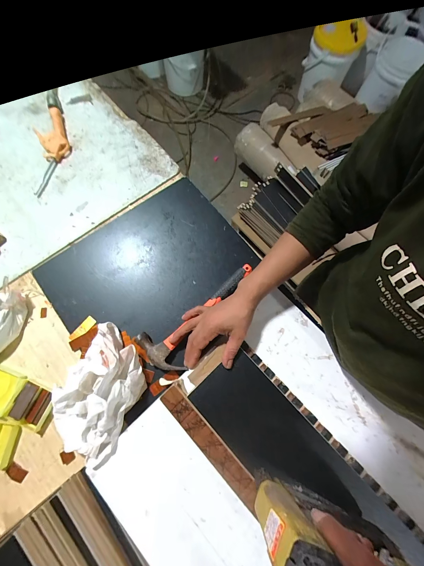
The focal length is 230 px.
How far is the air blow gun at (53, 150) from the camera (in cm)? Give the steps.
Opposite edges: (57, 88), (37, 198)
True span ≈ 24.8 cm
Span in pixels = √((57 − 37)² + (198 − 88)²) = 112 px
Distance from the camera = focal length × true span / span in pixels = 230 × 24.8 / 112 = 50.9 cm
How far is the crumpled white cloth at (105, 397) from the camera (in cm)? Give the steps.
Opposite edges: (135, 349), (65, 451)
True span ≈ 19.7 cm
Span in pixels = √((135 − 65)² + (451 − 349)²) = 124 px
Distance from the camera = focal length × true span / span in pixels = 230 × 19.7 / 124 = 36.5 cm
